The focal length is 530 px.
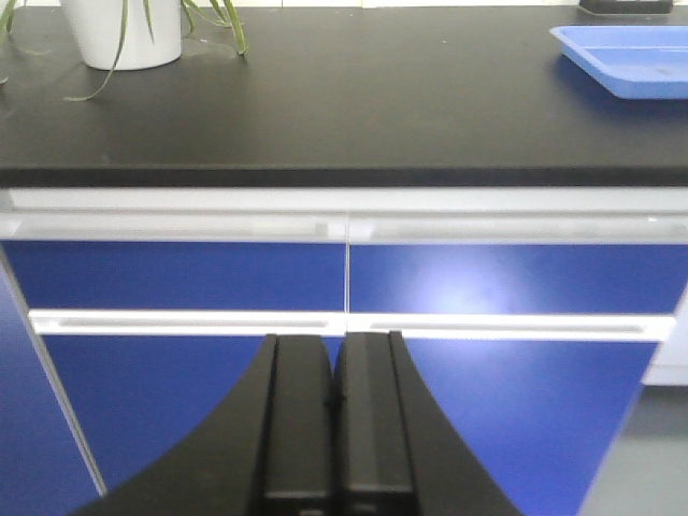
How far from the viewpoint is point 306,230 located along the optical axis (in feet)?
1.84

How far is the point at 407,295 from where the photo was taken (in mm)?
613

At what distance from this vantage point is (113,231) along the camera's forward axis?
570 millimetres

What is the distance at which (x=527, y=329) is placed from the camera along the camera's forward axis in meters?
0.64

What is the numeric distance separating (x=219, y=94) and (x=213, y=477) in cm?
64.3

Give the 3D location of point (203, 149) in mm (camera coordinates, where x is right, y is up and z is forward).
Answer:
(-129, 86, 532)

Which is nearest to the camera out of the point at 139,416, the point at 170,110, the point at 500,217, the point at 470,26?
the point at 500,217

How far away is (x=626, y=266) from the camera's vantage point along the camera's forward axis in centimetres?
58.3

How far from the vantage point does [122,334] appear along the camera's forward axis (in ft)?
2.17

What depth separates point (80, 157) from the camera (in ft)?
1.71

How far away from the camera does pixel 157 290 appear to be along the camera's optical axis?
2.039ft

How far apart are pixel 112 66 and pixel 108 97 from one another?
0.369ft

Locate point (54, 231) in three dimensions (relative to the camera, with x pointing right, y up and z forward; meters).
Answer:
(-0.300, 0.004, 0.573)

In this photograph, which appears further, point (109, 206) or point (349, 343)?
point (109, 206)

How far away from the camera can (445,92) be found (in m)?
0.66

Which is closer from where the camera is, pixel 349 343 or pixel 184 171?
pixel 349 343

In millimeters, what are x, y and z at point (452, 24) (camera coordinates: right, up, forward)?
(213, 377, 947)

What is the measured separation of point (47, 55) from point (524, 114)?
0.69 m

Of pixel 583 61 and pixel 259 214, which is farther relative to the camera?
pixel 583 61

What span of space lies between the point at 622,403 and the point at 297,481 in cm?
76.3

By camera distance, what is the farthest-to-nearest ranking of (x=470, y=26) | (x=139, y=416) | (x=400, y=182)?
1. (x=470, y=26)
2. (x=139, y=416)
3. (x=400, y=182)

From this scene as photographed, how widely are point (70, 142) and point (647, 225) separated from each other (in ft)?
1.96

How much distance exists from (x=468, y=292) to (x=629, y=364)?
0.795 feet
